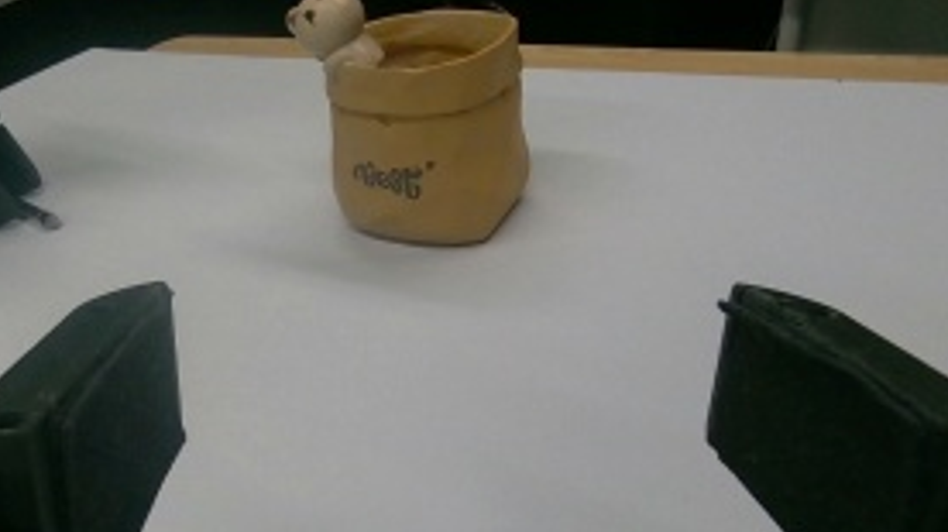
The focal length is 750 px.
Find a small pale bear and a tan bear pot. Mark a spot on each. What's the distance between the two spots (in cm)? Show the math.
Small pale bear: pixel (328, 15), depth ~ 27.4 cm
Tan bear pot: pixel (427, 145), depth ~ 28.1 cm
Offset in the image plane ~ 6.0 cm
Depth offset = 28.1 - 27.4 = 0.7 cm
Total distance = sqrt(offset in the image plane**2 + depth offset**2) = sqrt(6.0**2 + 0.7**2) = 6.0 cm
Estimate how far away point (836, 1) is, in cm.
145.1
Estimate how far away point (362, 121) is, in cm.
28.8
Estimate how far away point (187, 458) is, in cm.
23.5
